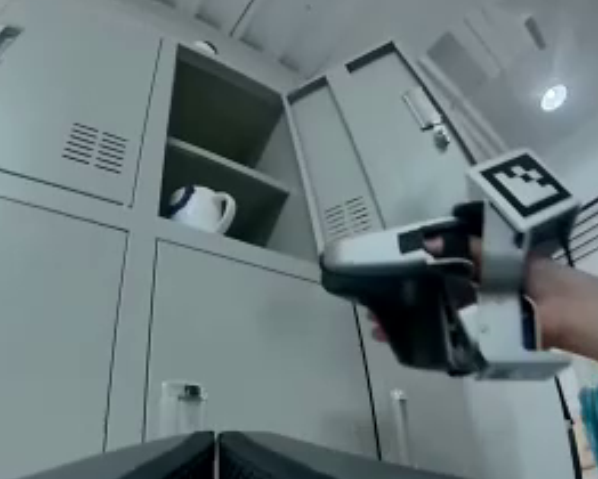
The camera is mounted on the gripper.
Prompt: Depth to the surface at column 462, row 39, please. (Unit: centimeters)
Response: Approximately 369.7 centimeters

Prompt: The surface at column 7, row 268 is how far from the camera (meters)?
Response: Approximately 0.214 meters

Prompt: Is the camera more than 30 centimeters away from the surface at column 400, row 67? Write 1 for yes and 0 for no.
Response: 1

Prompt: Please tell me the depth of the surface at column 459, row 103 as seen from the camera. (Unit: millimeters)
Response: Approximately 4406 millimeters

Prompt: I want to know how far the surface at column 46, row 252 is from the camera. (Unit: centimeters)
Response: Approximately 24.4 centimeters

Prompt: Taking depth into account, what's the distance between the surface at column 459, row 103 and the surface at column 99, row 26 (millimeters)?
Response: Approximately 4846 millimeters

